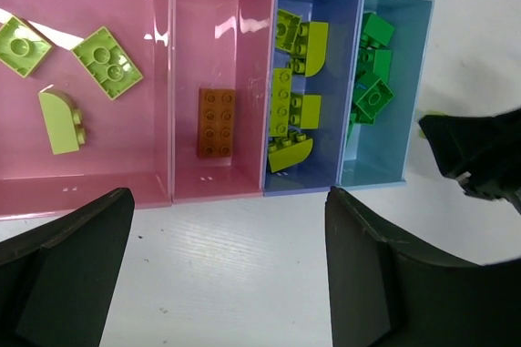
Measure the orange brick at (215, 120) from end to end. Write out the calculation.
Real span ≈ 6.2 cm
Edges: (214, 156), (217, 89)
Span in the image = √((217 − 214)² + (156 − 89)²) = 67 px
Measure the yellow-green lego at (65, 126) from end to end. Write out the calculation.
Real span ≈ 4.7 cm
Edges: (56, 90), (71, 151)
Span in the image = √((71 − 56)² + (151 − 90)²) = 63 px
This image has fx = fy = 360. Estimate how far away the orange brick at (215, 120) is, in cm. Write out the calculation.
Depth = focal length × real span ÷ span in the image = 360 × 6.2 ÷ 67 = 33.3 cm
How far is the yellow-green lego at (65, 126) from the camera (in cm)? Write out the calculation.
Depth = focal length × real span ÷ span in the image = 360 × 4.7 ÷ 63 = 26.9 cm
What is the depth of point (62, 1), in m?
0.272
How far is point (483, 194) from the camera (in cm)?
31.8
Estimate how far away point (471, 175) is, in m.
0.318
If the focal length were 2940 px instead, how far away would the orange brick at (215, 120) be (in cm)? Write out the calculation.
Depth = focal length × real span ÷ span in the image = 2940 × 6.2 ÷ 67 = 272.1 cm
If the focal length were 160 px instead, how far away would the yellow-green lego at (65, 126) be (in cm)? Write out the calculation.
Depth = focal length × real span ÷ span in the image = 160 × 4.7 ÷ 63 = 11.9 cm
